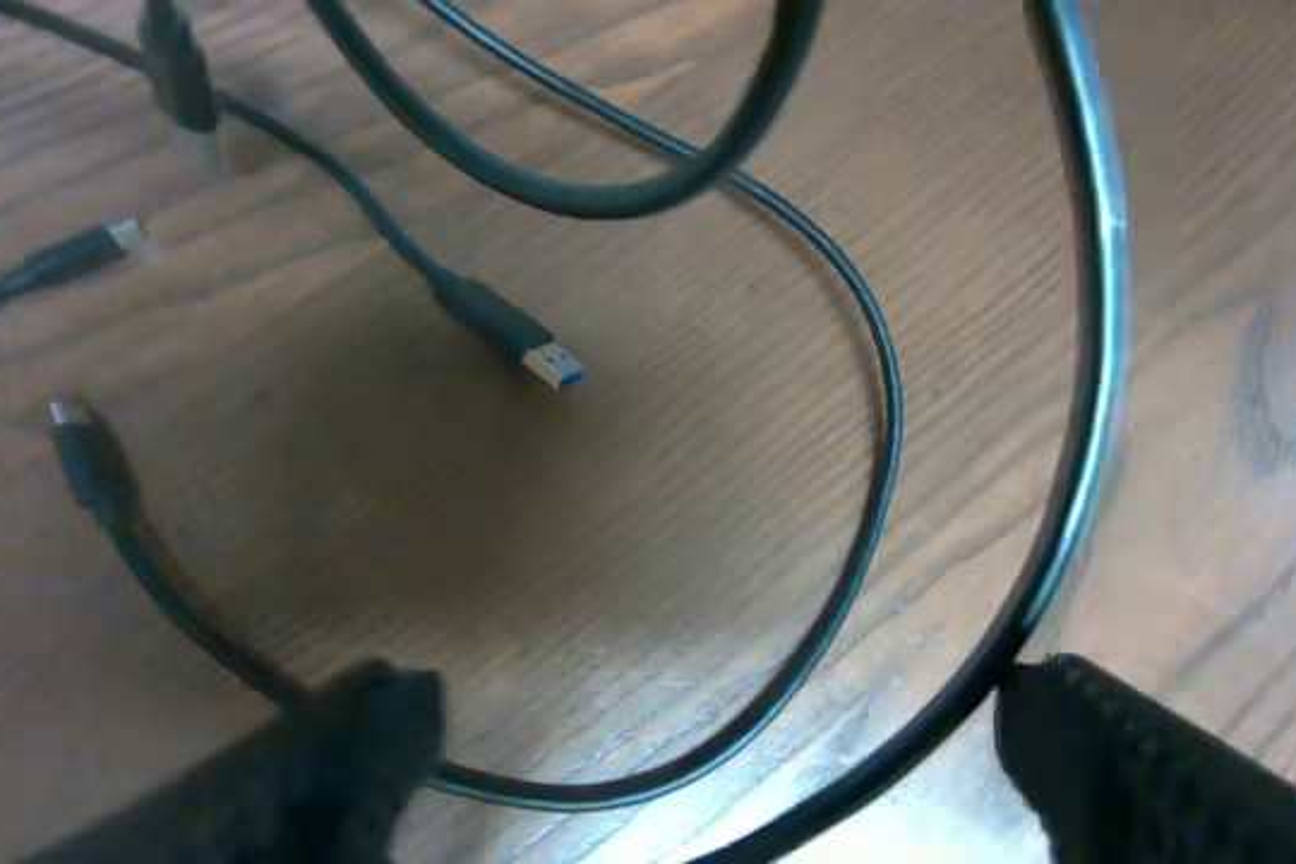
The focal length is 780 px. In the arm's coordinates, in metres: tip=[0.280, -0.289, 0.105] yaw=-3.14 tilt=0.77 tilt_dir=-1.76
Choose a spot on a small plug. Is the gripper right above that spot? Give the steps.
Small plug: at (174, 87)
Where the gripper would land: (634, 687)
Error right in the image: about -0.138 m
Error up in the image: about 0.158 m
Image right, in the arm's axes = (cos(yaw), sin(yaw)) = (cos(-3.14), sin(-3.14)) = (-1.000, -0.002)
Image up, in the arm's axes = (-sin(yaw), cos(yaw)) = (0.002, -1.000)
Move = error right * image right + error up * image up = -0.138 * (-1.000, -0.002) + 0.158 * (0.002, -1.000) = (0.138, -0.158) m
New position = tip + move = (0.280, -0.289) + (0.138, -0.158) = (0.418, -0.447) m
Length of the move = sqrt(0.138^2 + (-0.158)^2) = 0.210 m
Lined up (within 0.02 m)? 0.210 >= 0.02, so no
